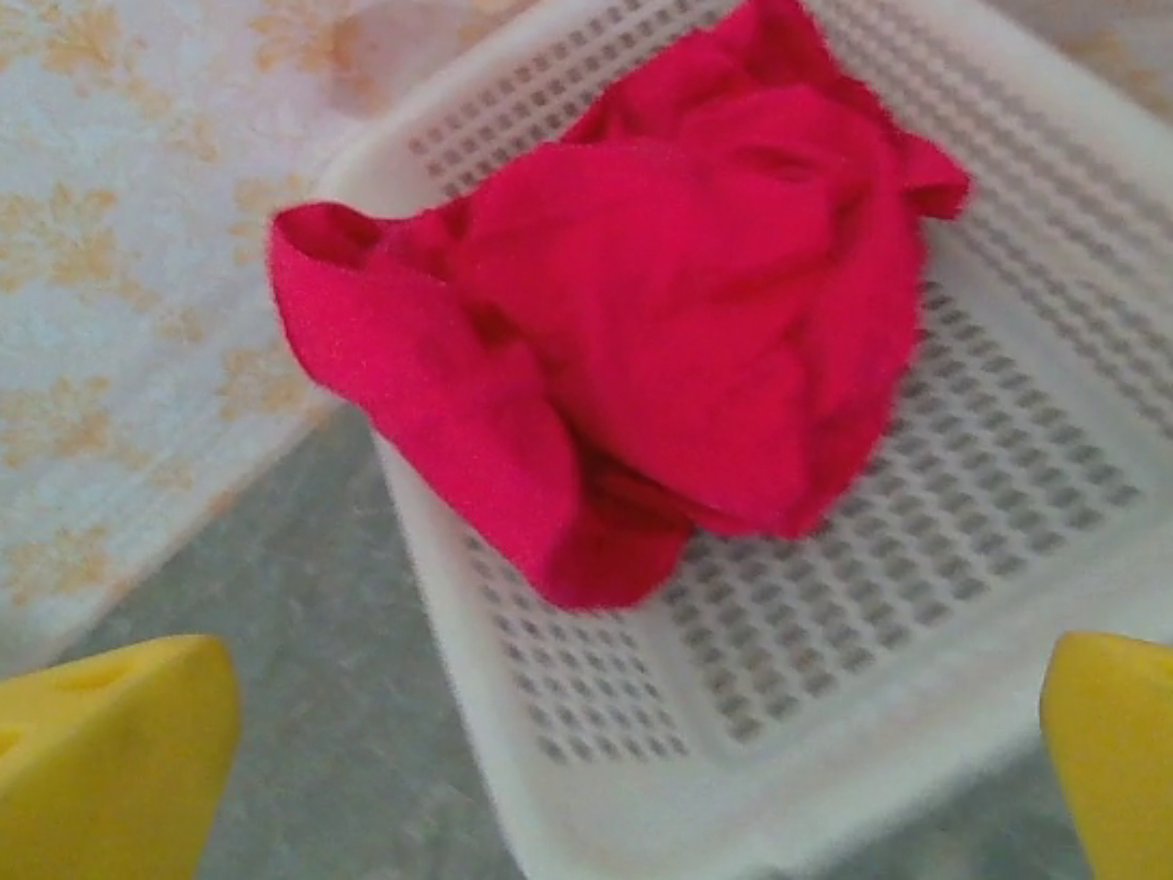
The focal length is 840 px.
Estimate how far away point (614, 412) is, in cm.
30.8
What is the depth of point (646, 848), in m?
0.230
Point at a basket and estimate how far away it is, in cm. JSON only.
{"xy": [1096, 459], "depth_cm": 30.2}
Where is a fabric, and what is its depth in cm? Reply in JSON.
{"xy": [638, 343], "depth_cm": 32.0}
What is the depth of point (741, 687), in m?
0.311
